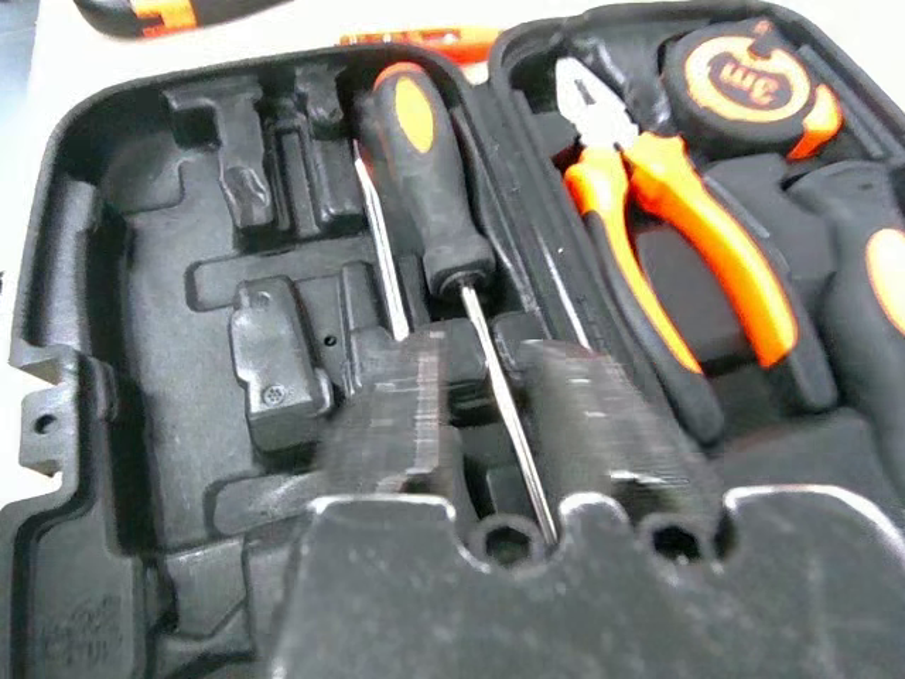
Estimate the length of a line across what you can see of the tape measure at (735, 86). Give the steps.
True size ≈ 6.3 cm
Edges: (690, 34), (798, 158)
Size in the image = √((798 − 690)² + (158 − 34)²) = 164 px
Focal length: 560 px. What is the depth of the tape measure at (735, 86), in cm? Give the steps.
Depth = focal length × true size ÷ size in the image = 560 × 6.3 ÷ 164 = 21.5 cm
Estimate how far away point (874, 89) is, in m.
0.199
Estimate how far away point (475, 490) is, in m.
0.144
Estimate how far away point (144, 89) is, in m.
0.189
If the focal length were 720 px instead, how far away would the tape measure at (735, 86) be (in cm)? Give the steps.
Depth = focal length × true size ÷ size in the image = 720 × 6.3 ÷ 164 = 27.7 cm
